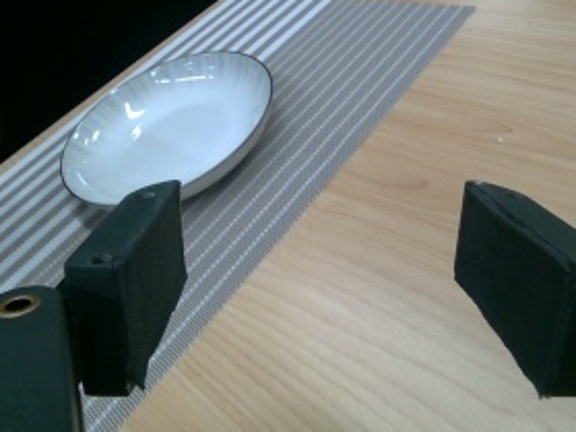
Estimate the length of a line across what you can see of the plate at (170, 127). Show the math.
True size ≈ 17.6 cm
Edge pixels: (65, 185), (272, 81)
Size in the image = √((272 − 65)² + (185 − 81)²) = 232 px
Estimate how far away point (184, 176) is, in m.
0.338
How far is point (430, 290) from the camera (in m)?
0.226
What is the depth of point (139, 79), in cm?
41.1
